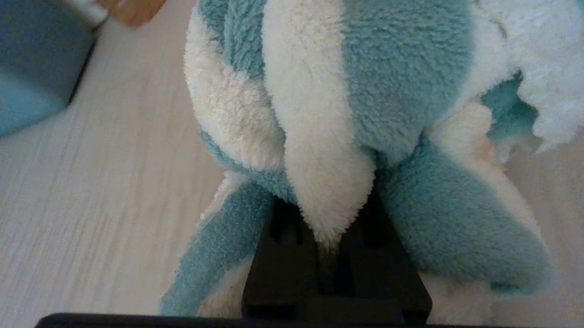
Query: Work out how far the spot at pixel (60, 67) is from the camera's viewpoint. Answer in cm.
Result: 41.2 centimetres.
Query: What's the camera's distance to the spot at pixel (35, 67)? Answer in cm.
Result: 38.8 centimetres.
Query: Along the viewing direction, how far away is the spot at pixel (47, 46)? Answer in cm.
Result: 40.8 centimetres.
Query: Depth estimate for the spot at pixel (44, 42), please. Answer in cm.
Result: 40.6 centimetres.
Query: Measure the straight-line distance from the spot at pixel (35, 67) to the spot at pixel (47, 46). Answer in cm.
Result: 4.2 centimetres.
